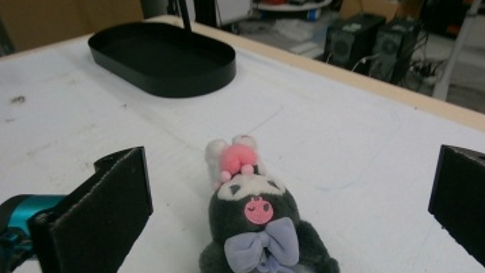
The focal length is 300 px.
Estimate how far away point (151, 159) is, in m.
0.309
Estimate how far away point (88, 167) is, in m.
0.299
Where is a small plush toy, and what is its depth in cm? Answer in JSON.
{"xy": [265, 241], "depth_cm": 18.4}
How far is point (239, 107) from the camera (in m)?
0.386
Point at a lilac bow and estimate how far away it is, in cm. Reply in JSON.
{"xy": [245, 245], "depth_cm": 18.0}
